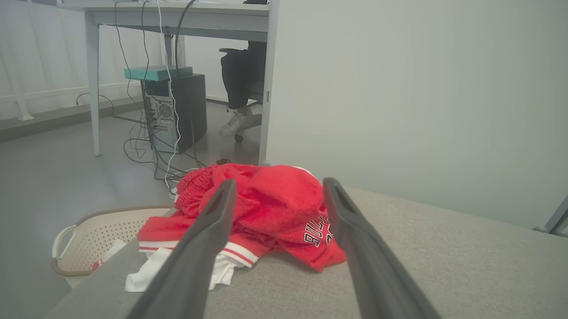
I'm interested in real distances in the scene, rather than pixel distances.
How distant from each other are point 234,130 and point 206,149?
248 millimetres

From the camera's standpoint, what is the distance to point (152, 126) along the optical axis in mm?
1264

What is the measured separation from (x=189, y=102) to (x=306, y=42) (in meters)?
0.982

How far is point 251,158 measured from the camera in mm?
1533

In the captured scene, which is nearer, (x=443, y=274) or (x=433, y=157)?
(x=443, y=274)

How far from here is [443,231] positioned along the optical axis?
355 mm

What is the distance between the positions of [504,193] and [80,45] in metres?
2.765

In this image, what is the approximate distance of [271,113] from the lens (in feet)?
2.520

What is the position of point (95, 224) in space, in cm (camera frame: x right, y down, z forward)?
(-54.9, 16.4, 62.4)

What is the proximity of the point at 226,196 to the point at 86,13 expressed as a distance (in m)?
1.360

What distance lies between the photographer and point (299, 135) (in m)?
0.767

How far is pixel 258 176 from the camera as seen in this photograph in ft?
0.900

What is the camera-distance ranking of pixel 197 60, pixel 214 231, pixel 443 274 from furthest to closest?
pixel 197 60
pixel 443 274
pixel 214 231

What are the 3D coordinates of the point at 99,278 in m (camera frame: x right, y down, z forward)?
(-0.218, 0.130, 0.250)

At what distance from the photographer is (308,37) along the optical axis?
63.6cm

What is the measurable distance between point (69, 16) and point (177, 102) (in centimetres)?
134.2

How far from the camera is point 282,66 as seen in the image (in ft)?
2.273

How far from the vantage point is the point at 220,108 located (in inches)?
103.76

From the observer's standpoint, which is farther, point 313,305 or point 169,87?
point 169,87

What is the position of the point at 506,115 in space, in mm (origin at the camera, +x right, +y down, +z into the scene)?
(607, -145, 562)

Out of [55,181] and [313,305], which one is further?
[55,181]

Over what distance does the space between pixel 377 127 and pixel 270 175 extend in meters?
0.524

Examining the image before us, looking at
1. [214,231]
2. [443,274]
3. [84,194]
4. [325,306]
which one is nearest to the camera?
[214,231]
